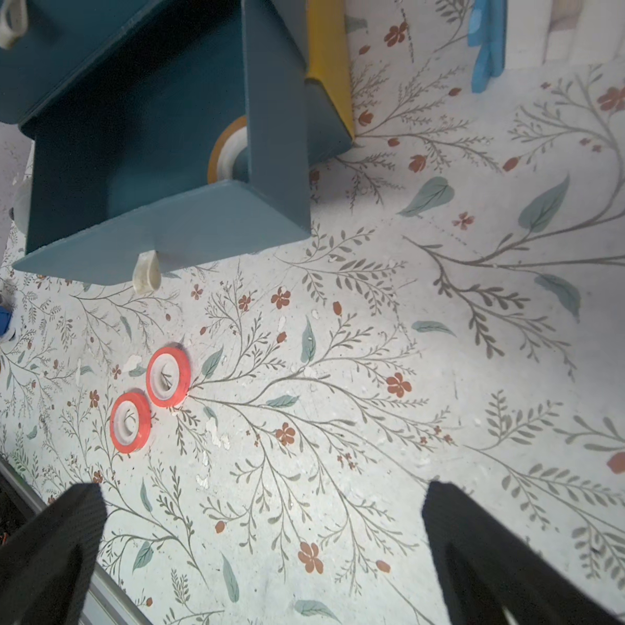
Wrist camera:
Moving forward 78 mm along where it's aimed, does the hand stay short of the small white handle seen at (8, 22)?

yep

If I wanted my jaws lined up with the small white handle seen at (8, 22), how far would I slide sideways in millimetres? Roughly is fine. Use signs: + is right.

-112

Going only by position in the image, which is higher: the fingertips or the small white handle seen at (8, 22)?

the small white handle seen at (8, 22)

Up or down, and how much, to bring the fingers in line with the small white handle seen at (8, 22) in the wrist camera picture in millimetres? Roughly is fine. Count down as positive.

-123

